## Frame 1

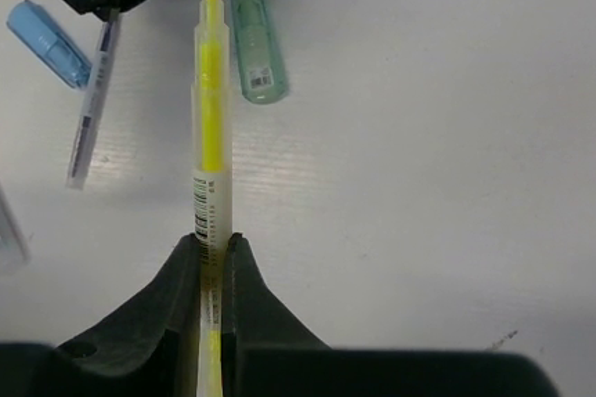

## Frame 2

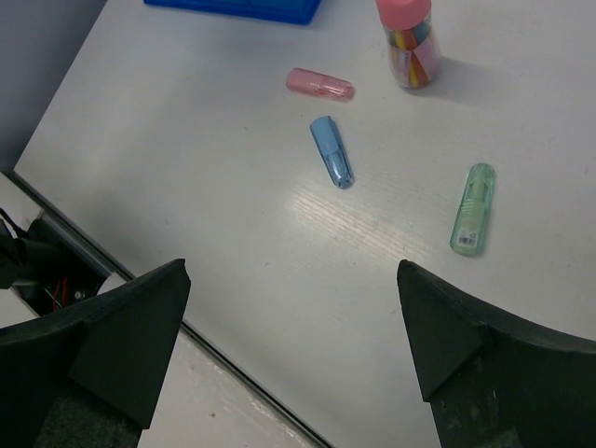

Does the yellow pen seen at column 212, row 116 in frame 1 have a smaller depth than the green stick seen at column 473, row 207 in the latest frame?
Yes
